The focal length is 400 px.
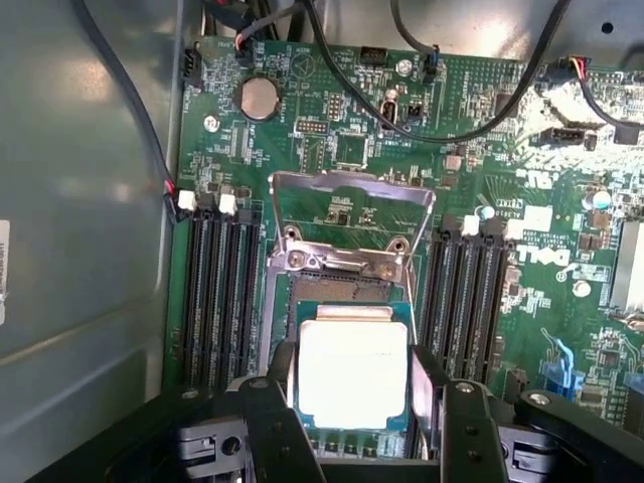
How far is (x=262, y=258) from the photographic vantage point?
212mm

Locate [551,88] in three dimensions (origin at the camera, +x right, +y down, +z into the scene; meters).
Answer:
(0.114, -0.078, 0.194)

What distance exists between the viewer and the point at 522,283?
20.3 cm

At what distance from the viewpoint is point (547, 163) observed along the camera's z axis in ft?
0.646

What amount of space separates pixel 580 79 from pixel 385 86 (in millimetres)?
88

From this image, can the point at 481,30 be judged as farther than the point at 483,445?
Yes

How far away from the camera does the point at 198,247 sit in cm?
20.9

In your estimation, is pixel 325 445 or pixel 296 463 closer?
pixel 296 463

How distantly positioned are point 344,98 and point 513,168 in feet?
0.304

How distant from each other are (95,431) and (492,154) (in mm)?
226

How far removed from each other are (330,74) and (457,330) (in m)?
0.147

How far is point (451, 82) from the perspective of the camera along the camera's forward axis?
0.197 metres

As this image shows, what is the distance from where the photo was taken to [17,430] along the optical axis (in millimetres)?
126

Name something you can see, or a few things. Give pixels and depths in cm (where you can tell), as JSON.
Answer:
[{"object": "metal load plate", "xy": [342, 182]}, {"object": "round coin battery", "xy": [259, 98], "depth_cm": 20.0}, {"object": "cpu", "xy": [352, 367], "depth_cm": 14.3}]

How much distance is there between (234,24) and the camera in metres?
0.183

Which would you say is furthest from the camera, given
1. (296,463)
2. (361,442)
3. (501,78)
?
(361,442)

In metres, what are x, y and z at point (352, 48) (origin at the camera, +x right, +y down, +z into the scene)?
(0.016, -0.100, 0.200)

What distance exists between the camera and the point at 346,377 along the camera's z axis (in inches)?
5.63
